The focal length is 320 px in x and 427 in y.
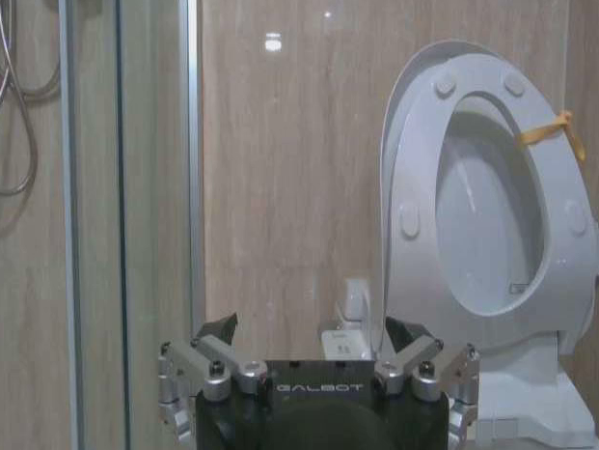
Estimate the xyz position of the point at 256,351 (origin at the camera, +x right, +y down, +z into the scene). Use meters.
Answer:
(-0.121, 0.261, 0.862)

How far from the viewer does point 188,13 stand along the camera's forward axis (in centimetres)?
83.2

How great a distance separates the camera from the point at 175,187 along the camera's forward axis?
789mm

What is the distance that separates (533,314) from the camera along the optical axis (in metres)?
0.541

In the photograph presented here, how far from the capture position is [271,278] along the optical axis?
87.3cm

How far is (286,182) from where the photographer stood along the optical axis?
2.902 ft

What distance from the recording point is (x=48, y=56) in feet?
2.657

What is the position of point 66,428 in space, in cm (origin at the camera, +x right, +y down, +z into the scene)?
(-62.2, 40.6, 83.3)

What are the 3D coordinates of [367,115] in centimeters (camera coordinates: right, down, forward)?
(19.4, -23.5, 90.5)

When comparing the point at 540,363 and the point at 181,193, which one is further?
the point at 181,193

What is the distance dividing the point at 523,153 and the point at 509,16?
0.541 meters

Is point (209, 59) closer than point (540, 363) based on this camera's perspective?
No

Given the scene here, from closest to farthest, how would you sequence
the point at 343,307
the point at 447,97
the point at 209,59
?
1. the point at 447,97
2. the point at 343,307
3. the point at 209,59

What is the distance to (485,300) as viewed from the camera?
0.620 meters

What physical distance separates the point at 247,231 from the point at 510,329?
62.0cm

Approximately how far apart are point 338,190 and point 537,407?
1.853ft

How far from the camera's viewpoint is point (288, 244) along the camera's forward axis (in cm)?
88.2

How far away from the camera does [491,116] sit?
0.612m

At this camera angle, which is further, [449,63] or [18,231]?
[18,231]

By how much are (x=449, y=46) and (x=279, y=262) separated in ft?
1.834

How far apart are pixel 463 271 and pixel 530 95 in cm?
27.7

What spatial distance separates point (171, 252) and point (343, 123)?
0.530 m

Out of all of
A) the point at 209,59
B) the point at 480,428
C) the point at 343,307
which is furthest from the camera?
the point at 209,59
